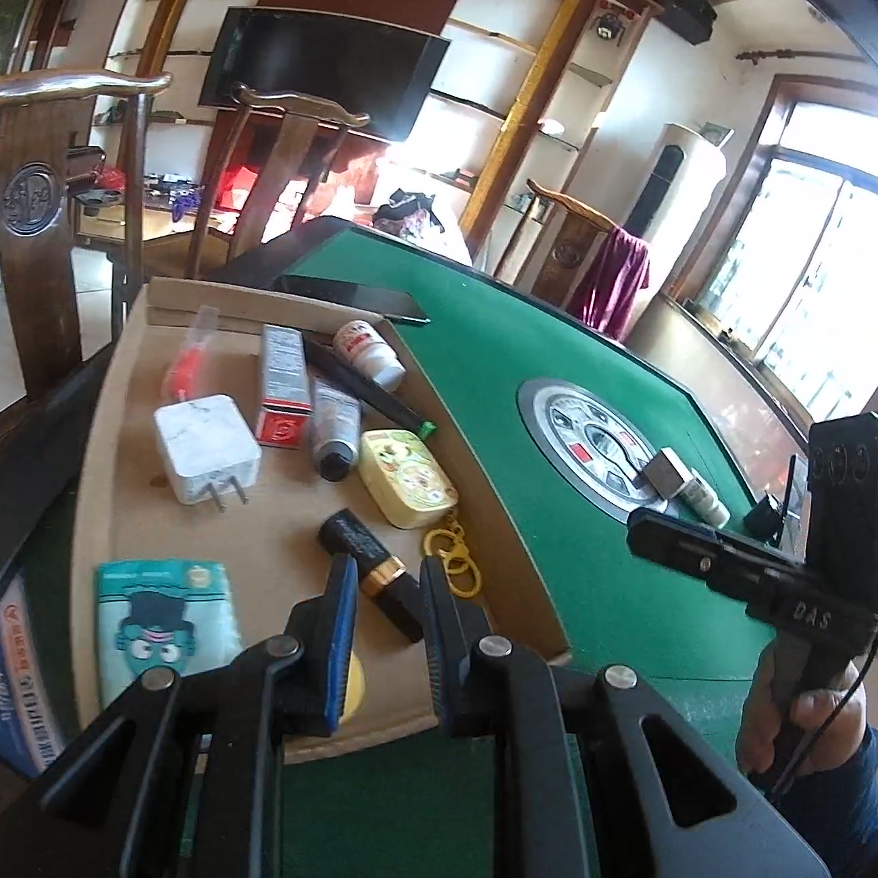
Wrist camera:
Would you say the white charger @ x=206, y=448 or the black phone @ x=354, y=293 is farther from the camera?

the black phone

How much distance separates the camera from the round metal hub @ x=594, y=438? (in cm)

That's 41.3 cm.

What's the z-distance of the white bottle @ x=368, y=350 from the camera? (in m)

Estimated at 0.304 m.

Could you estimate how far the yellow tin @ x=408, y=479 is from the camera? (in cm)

The camera is 23.7 cm from the yellow tin @ x=408, y=479.

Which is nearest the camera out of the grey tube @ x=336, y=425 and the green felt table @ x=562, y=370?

The grey tube.

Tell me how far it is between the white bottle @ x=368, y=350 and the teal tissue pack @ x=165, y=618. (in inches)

About 9.1 in, straight-line.

